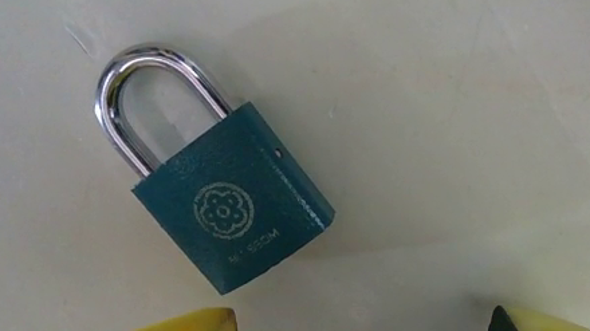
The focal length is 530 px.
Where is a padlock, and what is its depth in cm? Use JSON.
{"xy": [233, 199], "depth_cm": 8.3}
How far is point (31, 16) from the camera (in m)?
0.09
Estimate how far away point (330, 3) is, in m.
0.08
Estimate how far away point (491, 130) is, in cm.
8.7
